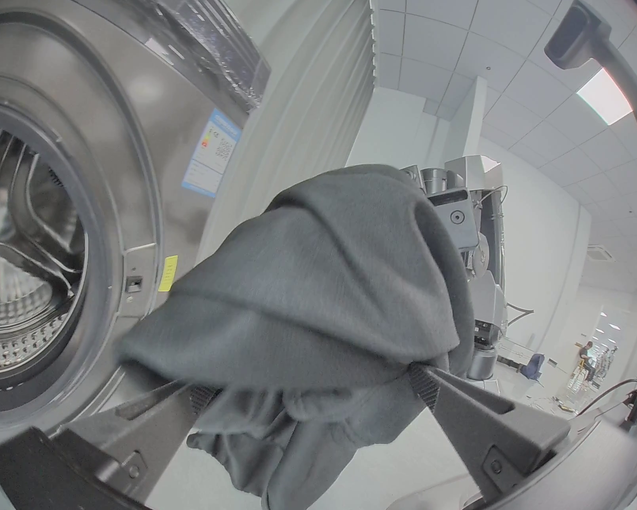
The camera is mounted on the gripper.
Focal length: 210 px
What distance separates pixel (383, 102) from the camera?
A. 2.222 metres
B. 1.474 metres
A

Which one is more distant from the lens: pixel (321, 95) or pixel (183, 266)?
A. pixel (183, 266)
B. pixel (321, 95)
B

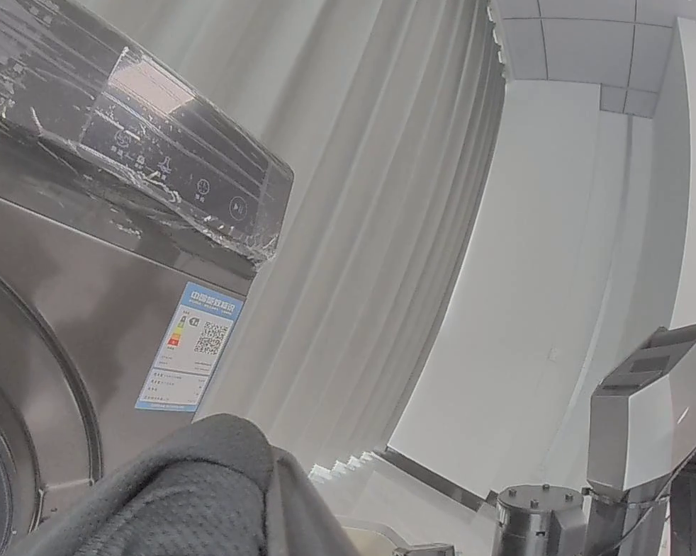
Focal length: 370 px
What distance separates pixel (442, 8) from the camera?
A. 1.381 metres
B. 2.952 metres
A

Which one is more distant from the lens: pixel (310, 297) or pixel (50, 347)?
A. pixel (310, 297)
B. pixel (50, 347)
A

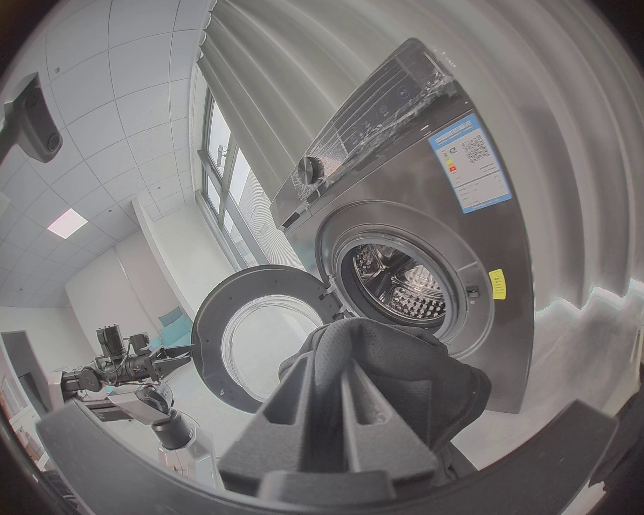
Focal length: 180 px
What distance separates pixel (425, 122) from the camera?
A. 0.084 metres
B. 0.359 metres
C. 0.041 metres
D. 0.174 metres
D

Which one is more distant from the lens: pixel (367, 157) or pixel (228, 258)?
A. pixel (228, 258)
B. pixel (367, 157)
A

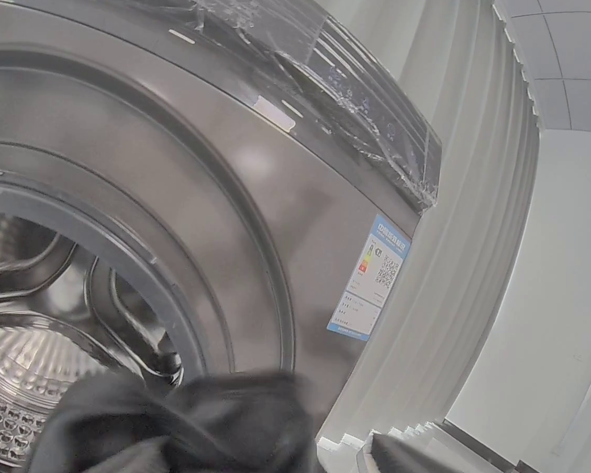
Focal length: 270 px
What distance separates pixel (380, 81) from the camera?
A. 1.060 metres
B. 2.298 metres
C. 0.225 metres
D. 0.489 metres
C

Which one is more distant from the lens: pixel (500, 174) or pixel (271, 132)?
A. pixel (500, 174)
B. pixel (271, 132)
A

